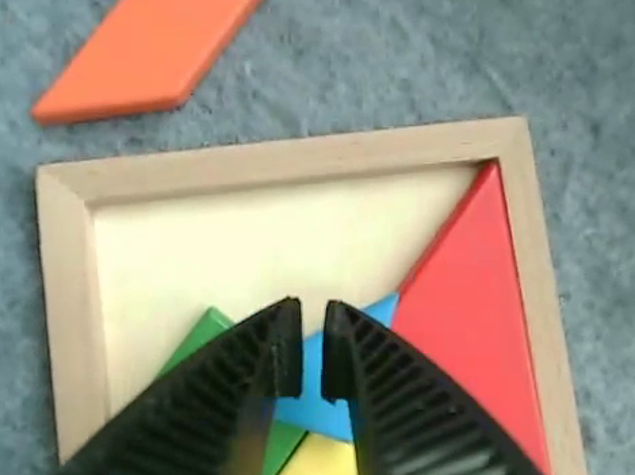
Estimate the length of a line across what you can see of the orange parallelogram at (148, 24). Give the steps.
Physical span ≈ 2.6 cm
Edges: (117, 0), (206, 71)
Apparent span = sqrt((206 - 117)^2 + (71 - 0)^2) = 114 px
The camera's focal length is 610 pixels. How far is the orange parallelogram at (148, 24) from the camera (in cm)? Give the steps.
Distance from the camera = focal length * physical span / apparent span = 610 * 2.6 / 114 = 13.9 cm
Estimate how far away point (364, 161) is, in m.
0.152
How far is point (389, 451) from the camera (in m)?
0.083
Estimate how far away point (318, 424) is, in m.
0.139
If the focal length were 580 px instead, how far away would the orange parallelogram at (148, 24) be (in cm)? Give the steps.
Distance from the camera = focal length * physical span / apparent span = 580 * 2.6 / 114 = 13.2 cm
